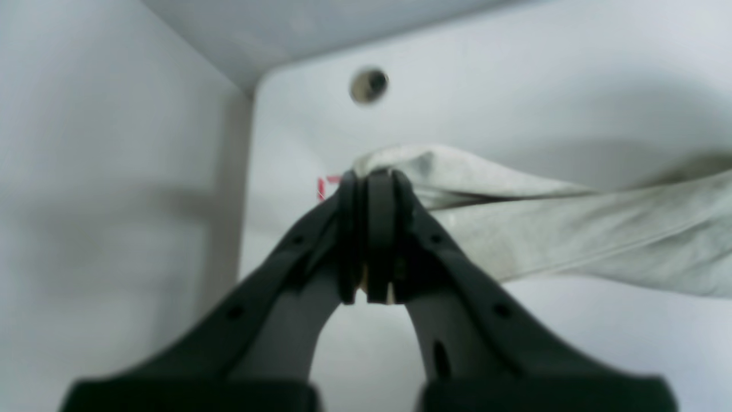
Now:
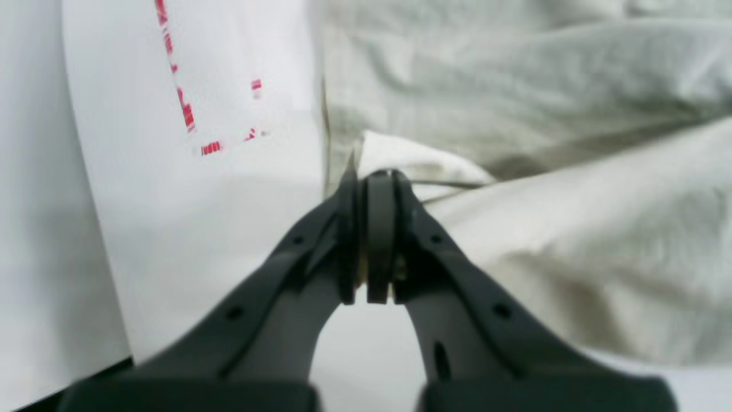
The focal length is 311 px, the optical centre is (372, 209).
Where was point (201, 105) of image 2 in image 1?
hidden
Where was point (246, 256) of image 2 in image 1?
[333, 354]
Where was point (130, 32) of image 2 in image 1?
[295, 191]
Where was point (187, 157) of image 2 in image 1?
hidden
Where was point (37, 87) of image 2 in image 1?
[214, 196]
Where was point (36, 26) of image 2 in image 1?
[227, 159]
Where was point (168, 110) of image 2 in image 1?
hidden
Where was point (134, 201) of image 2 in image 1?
hidden
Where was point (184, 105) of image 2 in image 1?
hidden
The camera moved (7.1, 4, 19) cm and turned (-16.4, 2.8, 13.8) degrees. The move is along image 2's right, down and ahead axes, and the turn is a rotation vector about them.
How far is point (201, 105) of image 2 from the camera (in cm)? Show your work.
Same point in image 1: hidden, so can't triangulate
Estimated depth: about 28.7 cm
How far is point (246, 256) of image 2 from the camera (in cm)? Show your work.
Same point in image 1: (333, 354)
Lens distortion: small
With the camera's turn undone = (333, 354) rotated by (16.4, -2.8, -13.8) degrees = (344, 263)
Disparity in x = 344 - 246 = 98 px
Pixels from centre = 344 - 372 = -28 px
Depth = (focal length * move right - pixels from centre * move ahead) / disparity = (311 * 7.1 - (-28) * 19) / 98 = (2208.1 - (-532)) / 98 = 2740.1 / 98 = 28.0 cm
